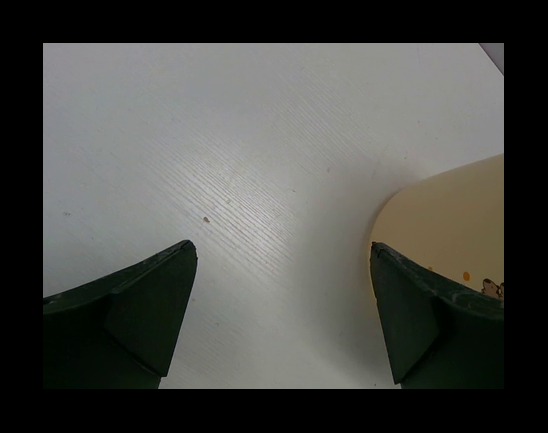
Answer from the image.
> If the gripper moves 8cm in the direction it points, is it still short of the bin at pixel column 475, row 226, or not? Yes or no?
no
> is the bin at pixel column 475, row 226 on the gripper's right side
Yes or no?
yes
